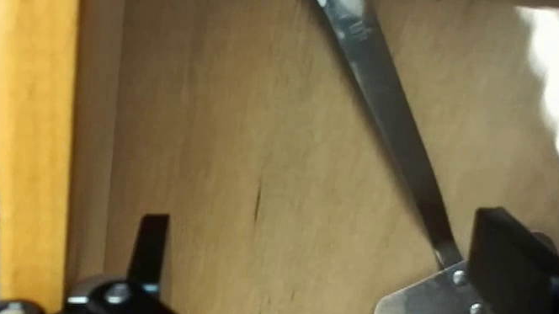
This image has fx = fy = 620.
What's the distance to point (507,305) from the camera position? about 0.150 m
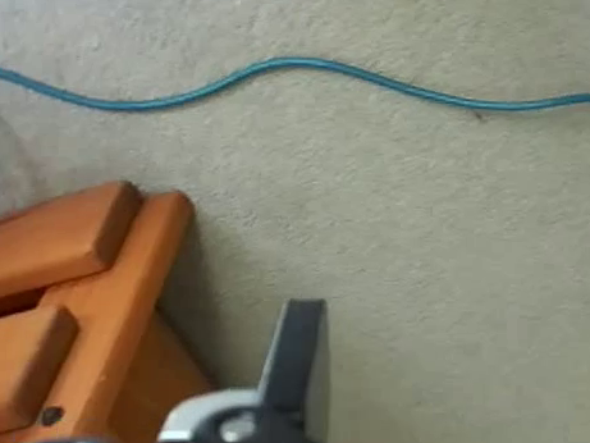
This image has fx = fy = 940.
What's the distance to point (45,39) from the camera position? about 0.967 m
